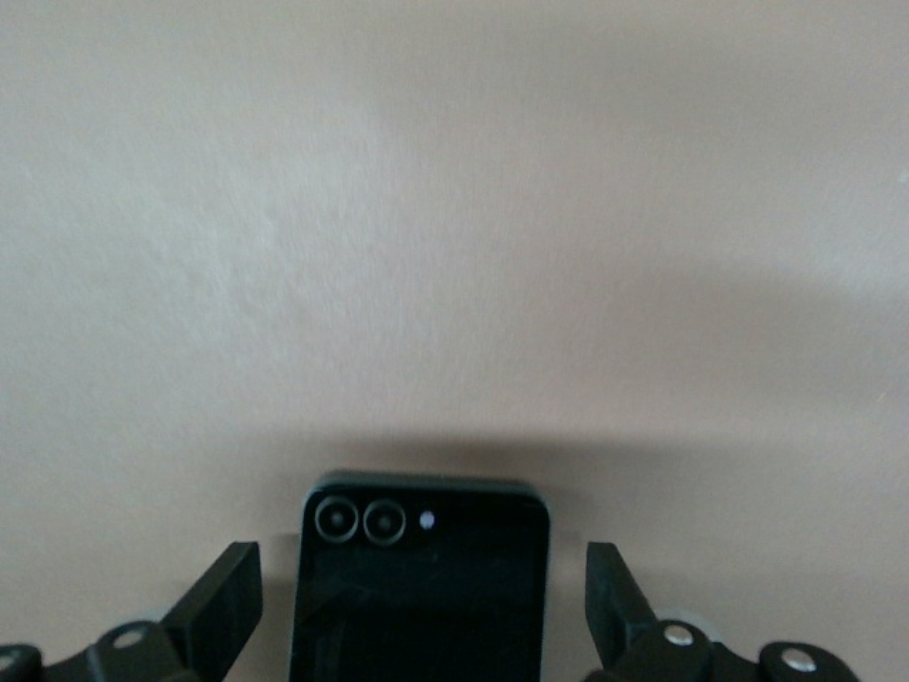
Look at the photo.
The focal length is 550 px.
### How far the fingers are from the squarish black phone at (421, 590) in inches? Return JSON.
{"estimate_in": 0.7}

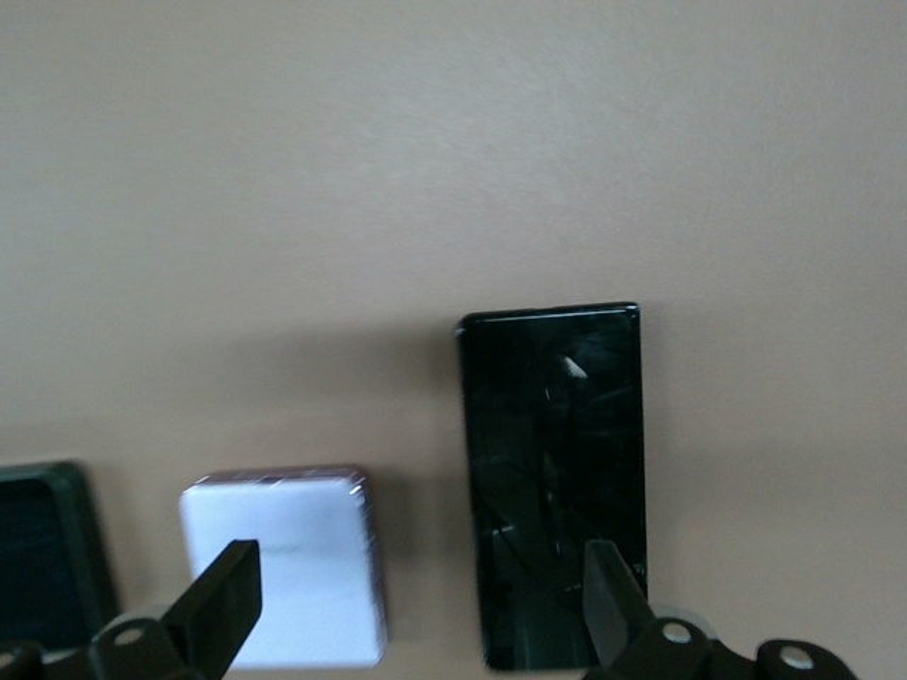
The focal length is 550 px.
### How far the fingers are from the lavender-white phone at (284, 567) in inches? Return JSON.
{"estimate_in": 3.6}

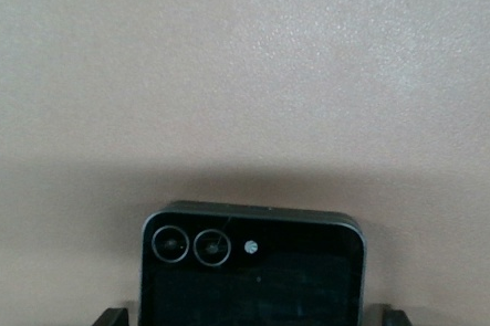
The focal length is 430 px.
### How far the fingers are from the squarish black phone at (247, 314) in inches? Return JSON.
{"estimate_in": 1.2}

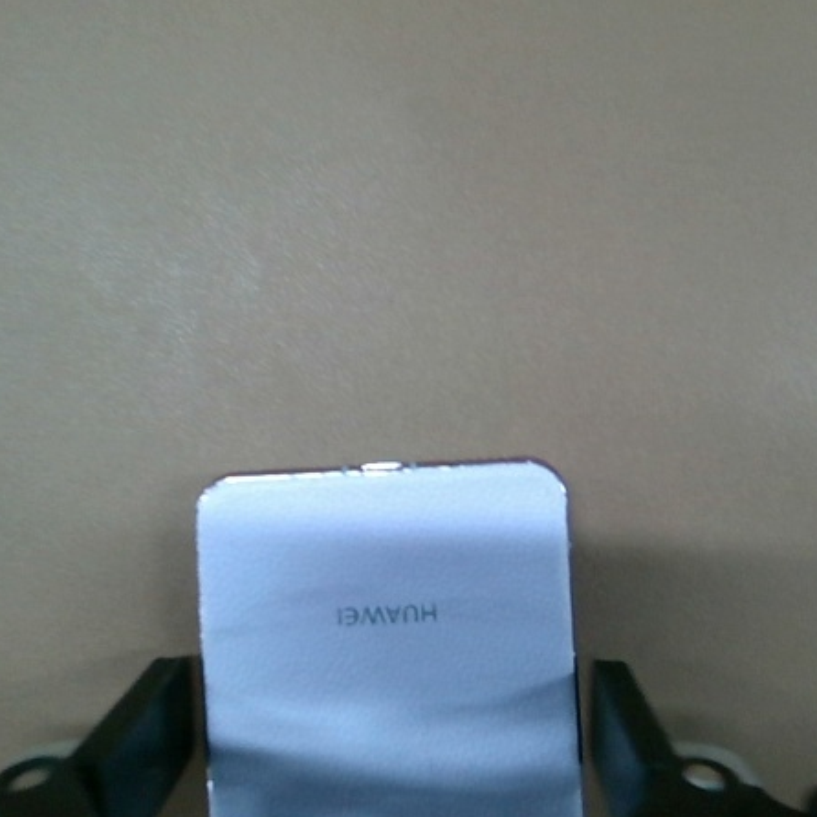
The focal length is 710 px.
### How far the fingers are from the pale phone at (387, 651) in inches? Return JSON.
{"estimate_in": 1.5}

